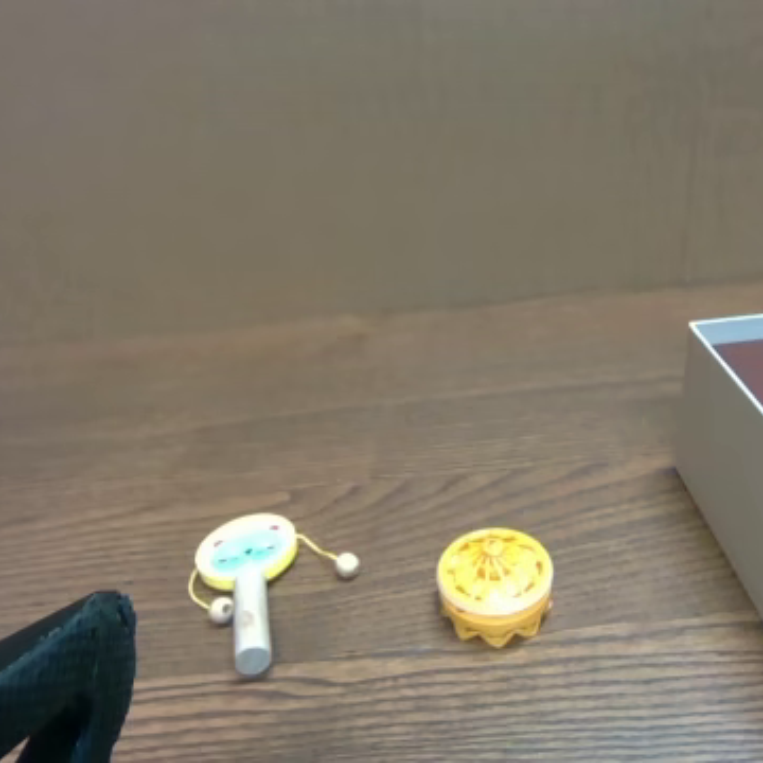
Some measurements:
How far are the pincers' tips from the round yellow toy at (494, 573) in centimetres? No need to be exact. Around 22 centimetres
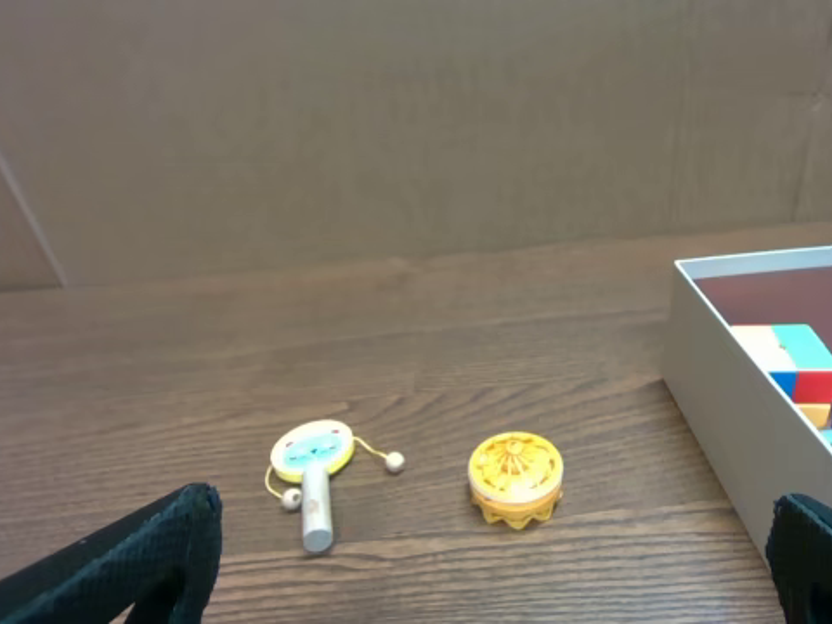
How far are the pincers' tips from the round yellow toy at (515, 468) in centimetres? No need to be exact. Around 22 centimetres
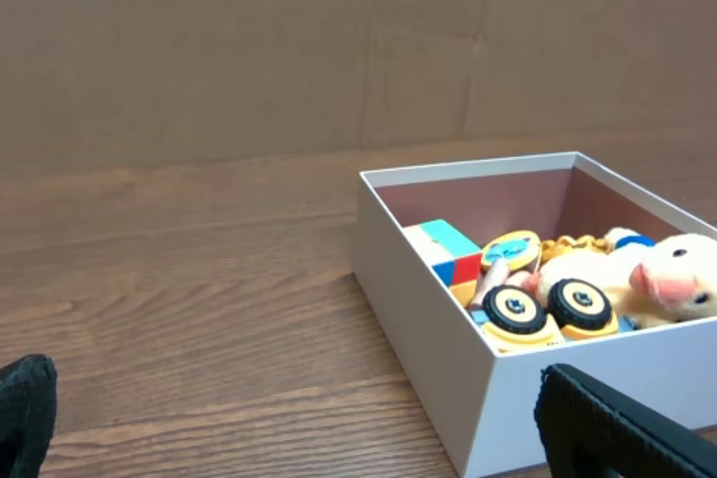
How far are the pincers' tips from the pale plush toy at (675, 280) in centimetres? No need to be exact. Around 27 centimetres
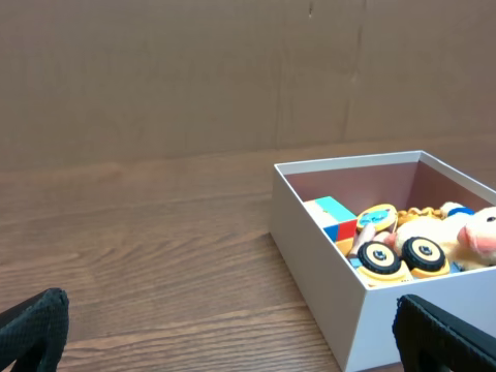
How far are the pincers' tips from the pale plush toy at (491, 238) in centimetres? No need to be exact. Around 27 centimetres
